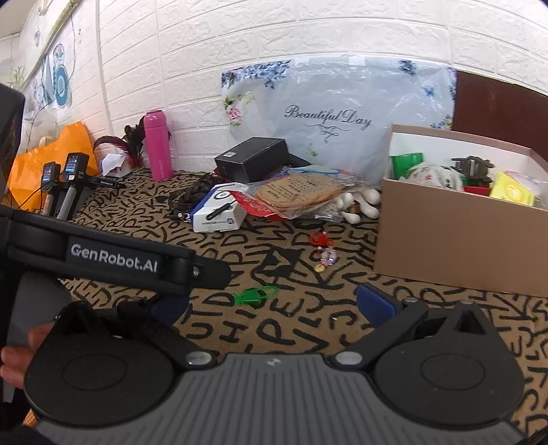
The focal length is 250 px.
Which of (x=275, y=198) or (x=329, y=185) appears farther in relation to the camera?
(x=329, y=185)

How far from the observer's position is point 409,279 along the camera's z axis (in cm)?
26.0

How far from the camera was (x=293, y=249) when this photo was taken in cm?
33.2

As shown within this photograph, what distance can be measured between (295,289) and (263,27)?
0.511 meters

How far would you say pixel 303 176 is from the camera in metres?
0.400

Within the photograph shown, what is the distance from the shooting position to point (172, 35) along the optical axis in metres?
0.503

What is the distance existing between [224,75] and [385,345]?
59.2 centimetres

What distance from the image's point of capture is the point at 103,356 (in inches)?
1.91

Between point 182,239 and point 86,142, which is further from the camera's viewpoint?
point 86,142

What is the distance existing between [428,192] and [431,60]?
0.343 m

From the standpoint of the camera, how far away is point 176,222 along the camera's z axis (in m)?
0.429

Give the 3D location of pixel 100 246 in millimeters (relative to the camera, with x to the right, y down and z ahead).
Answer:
(-72, 10, 89)

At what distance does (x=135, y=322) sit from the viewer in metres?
0.071

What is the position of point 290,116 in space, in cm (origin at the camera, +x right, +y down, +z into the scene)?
(3.4, -21.7, 49.0)

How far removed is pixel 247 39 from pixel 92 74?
699 mm

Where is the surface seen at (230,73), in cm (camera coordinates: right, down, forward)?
(-9.7, -33.4, 49.5)

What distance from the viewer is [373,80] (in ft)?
1.253

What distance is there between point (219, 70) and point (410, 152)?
456mm

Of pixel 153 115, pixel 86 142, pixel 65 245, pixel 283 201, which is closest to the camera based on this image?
pixel 65 245

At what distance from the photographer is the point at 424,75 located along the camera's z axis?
0.335 meters

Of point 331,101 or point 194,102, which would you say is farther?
point 194,102

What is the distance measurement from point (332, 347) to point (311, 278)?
95 millimetres

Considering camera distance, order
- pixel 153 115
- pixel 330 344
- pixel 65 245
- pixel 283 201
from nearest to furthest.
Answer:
pixel 65 245
pixel 330 344
pixel 283 201
pixel 153 115
